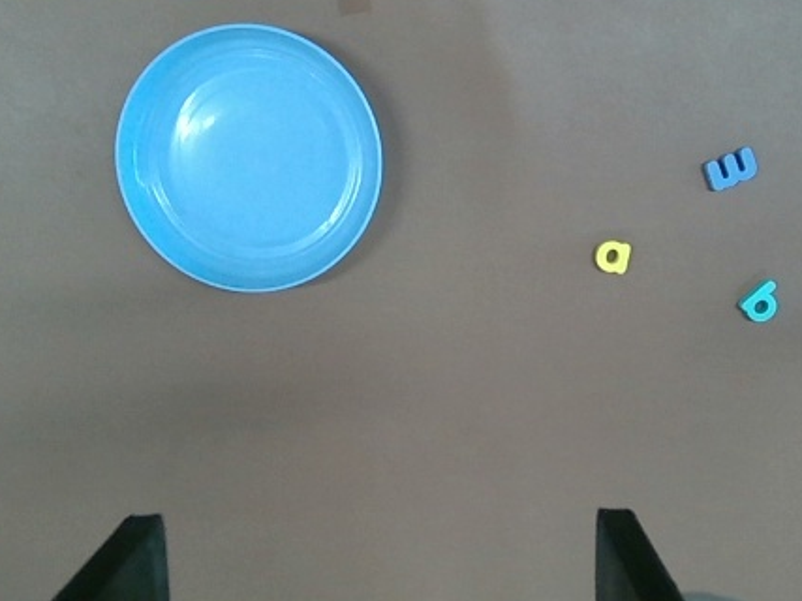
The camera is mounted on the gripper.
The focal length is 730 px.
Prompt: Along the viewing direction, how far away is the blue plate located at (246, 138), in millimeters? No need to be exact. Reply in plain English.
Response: Roughly 556 mm from the viewpoint.

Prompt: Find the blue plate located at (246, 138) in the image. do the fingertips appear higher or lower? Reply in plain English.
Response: The fingertips are lower in the image.

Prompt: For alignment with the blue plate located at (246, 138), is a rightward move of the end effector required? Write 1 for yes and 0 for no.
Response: 0

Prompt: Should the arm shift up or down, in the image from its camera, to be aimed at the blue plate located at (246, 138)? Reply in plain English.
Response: Needs to go up.

